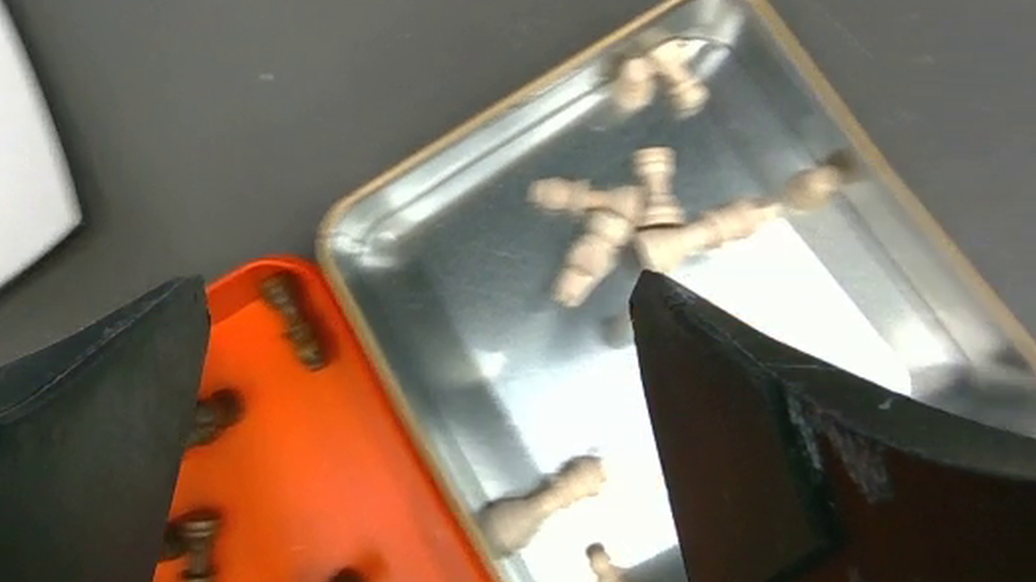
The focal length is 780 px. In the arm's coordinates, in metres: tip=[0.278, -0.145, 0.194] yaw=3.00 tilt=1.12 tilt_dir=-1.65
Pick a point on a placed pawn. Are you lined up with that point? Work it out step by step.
Placed pawn: at (510, 521)
Spot straight below the gripper: (486, 346)
Gap right in the picture ≈ 0.008 m
Gap up in the picture ≈ -0.064 m
Picture right, in the arm's axes = (cos(yaw), sin(yaw)) = (cos(3.00), sin(3.00)) = (-0.990, 0.141)
Picture up, in the arm's axes = (-sin(yaw), cos(yaw)) = (-0.141, -0.990)
Move = gap right · picture right + gap up · picture up = 0.008 · (-0.990, 0.141) + (-0.064) · (-0.141, -0.990) = (0.001, 0.064) m
Target = tip + move = (0.278, -0.145) + (0.001, 0.064) = (0.279, -0.081) m
Length of the move = √(0.001² + 0.064²) = 0.064 m
Lined up (within 0.02 m)? 0.064 ≥ 0.02, so no
